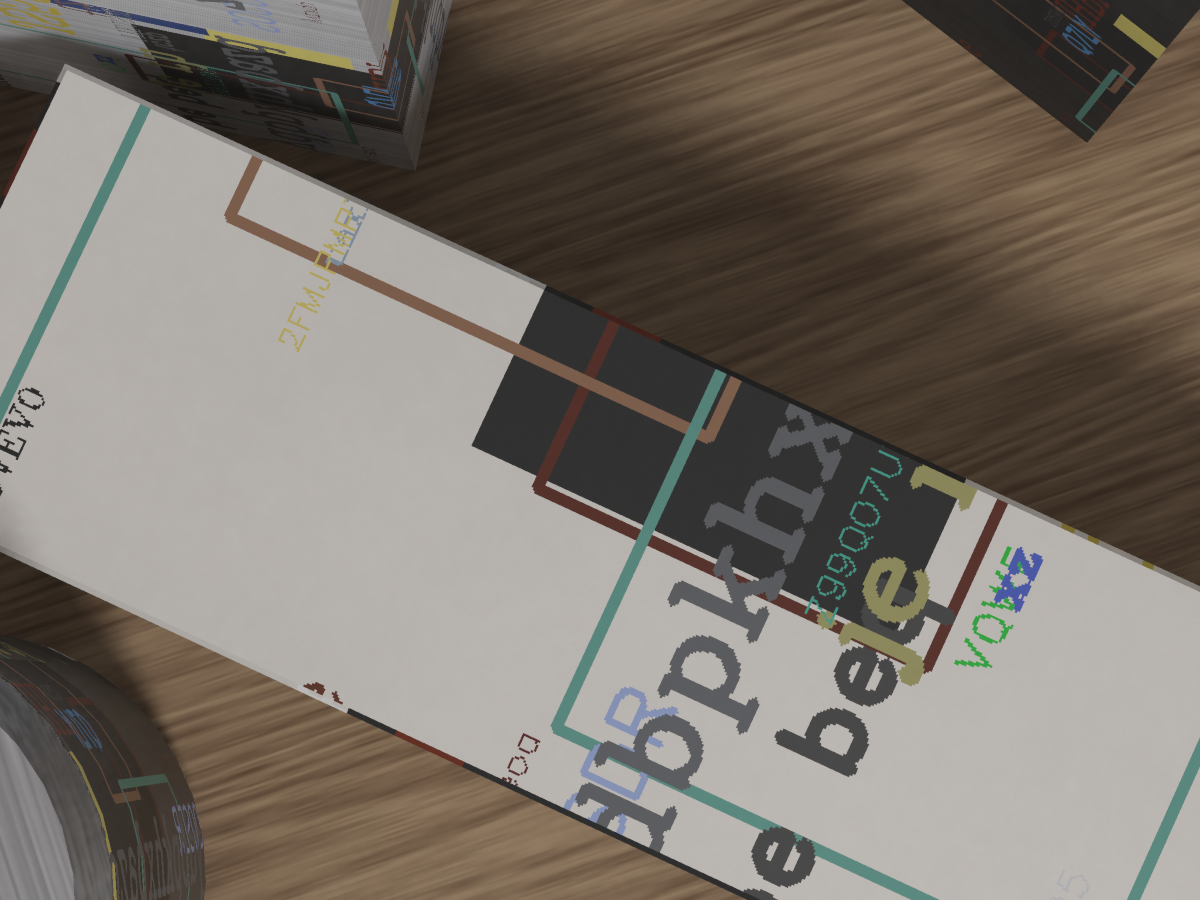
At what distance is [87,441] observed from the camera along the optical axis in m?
0.480

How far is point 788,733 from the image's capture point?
477 millimetres

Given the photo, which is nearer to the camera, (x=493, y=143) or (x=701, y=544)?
(x=701, y=544)

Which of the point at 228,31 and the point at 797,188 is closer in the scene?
the point at 228,31

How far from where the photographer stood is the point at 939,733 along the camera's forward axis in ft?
1.565

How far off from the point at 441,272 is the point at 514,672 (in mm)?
55

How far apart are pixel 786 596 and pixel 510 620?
0.122 ft

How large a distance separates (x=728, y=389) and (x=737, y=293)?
0.233ft

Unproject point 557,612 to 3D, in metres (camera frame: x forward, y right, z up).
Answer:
(0.478, -0.006, -0.022)

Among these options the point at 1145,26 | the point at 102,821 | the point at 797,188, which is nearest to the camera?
the point at 102,821

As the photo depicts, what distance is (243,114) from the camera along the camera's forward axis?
1.735 ft

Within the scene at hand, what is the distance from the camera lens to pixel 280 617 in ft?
1.570

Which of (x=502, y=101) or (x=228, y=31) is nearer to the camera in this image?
(x=228, y=31)

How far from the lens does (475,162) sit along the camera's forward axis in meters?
0.551

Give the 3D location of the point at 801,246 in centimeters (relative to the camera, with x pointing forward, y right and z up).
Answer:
(55.0, 3.1, 3.1)

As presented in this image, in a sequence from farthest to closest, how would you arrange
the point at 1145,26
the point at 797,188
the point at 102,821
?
the point at 797,188 → the point at 1145,26 → the point at 102,821

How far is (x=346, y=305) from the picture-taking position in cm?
48.2

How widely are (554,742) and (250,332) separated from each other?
6.9cm

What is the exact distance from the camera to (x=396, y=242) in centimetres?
48.2

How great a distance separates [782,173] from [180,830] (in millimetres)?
137

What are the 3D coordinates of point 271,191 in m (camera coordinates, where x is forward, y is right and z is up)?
(0.483, -0.045, 0.035)

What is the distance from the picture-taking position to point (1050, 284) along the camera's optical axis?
550 mm

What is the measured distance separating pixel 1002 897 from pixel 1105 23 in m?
0.119
